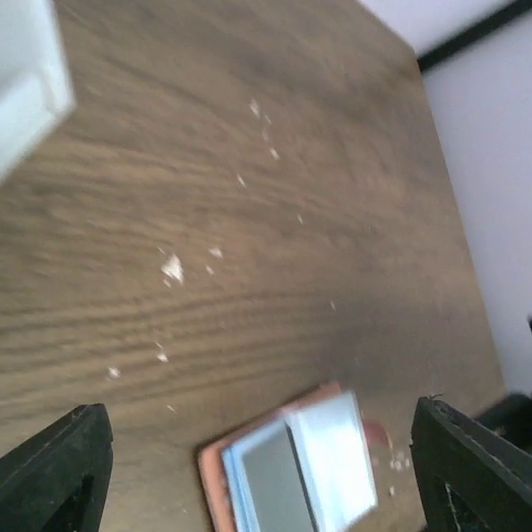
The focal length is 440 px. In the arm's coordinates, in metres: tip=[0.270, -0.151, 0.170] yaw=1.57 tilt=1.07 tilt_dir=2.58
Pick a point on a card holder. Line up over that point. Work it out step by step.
Card holder: at (294, 466)
Going straight down, the gripper lands at: (21, 441)
Gap right in the picture ≈ 0.179 m
Gap up in the picture ≈ -0.014 m
Picture right, in the arm's axes = (cos(yaw), sin(yaw)) = (cos(1.57), sin(1.57)) = (0.001, 1.000)
Picture up, in the arm's axes = (-sin(yaw), cos(yaw)) = (-1.000, 0.001)
Move = gap right × picture right + gap up × picture up = 0.179 × (0.001, 1.000) + (-0.014) × (-1.000, 0.001) = (0.014, 0.179) m
New position = tip + move = (0.270, -0.151) + (0.014, 0.179) = (0.284, 0.028) m
Length of the move = √(0.014² + 0.179²) = 0.180 m
Lined up already (within 0.02 m)? 0.180 ≥ 0.02, so no
